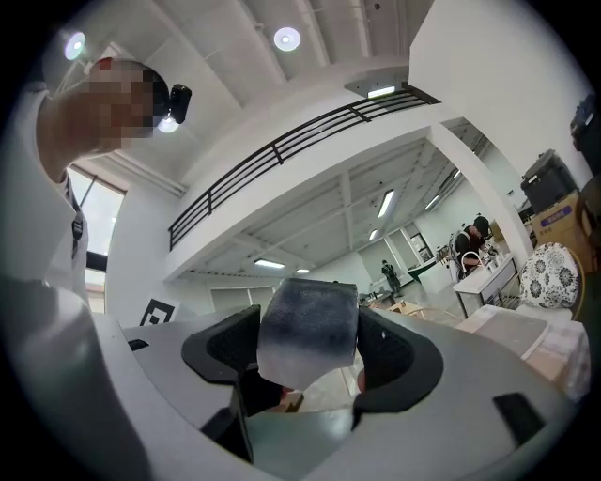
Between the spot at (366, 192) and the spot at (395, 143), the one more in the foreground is the spot at (395, 143).
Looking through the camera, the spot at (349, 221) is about three hundred twenty-seven centimetres away.
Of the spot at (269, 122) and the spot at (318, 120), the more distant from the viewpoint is the spot at (269, 122).
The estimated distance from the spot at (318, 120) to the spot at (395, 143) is one hundred thirty-one centimetres.
